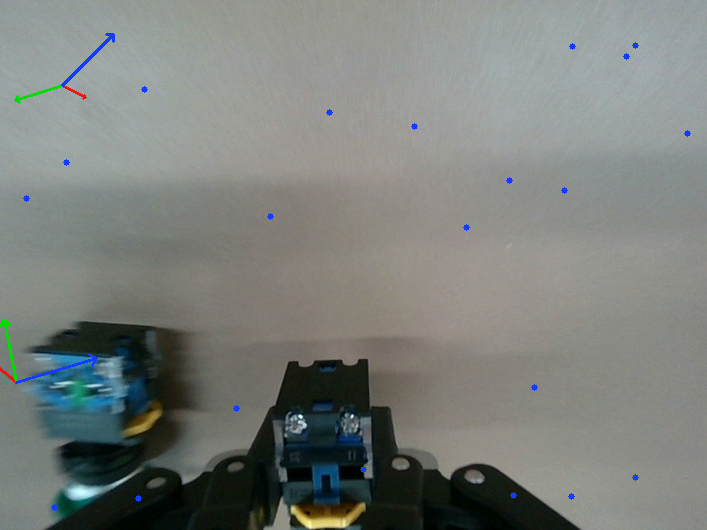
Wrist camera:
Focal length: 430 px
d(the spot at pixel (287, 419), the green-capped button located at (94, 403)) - 0.087 m
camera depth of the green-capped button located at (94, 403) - 0.163 m
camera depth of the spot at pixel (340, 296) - 0.177 m
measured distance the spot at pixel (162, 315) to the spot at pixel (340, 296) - 0.076 m
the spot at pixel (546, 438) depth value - 0.196 m
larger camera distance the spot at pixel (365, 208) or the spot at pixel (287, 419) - the spot at pixel (365, 208)
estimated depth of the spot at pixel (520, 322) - 0.179 m
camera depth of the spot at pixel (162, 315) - 0.181 m
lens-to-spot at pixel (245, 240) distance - 0.170 m
